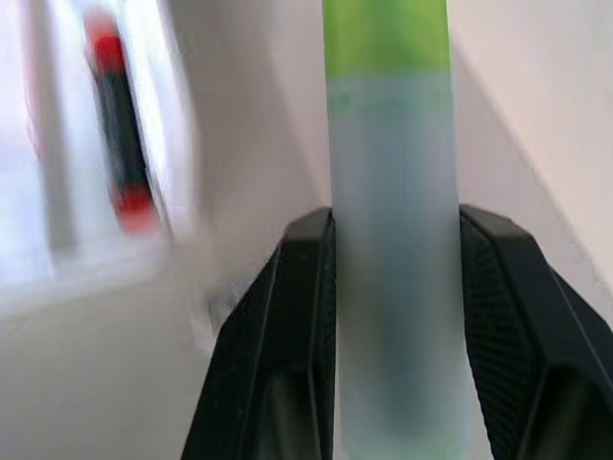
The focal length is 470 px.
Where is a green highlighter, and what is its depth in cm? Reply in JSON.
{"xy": [404, 367], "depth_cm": 8.4}
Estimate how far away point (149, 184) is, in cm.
23.8
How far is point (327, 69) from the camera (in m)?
0.090
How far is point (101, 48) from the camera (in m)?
0.261
